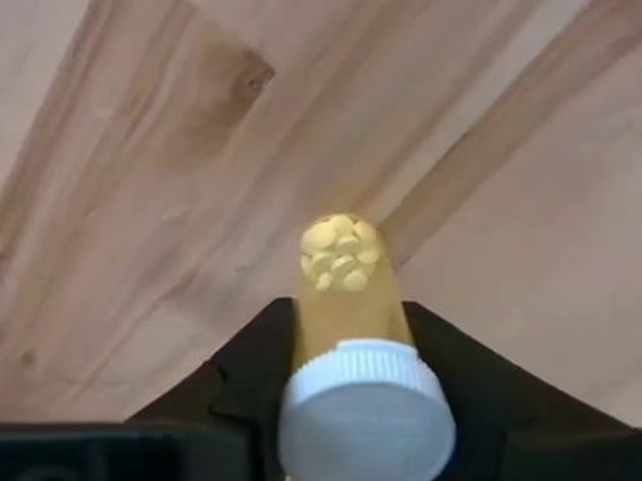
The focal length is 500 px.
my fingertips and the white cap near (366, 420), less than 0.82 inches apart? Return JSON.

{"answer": false}

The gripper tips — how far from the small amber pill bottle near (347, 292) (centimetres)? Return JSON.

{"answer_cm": 1.4}

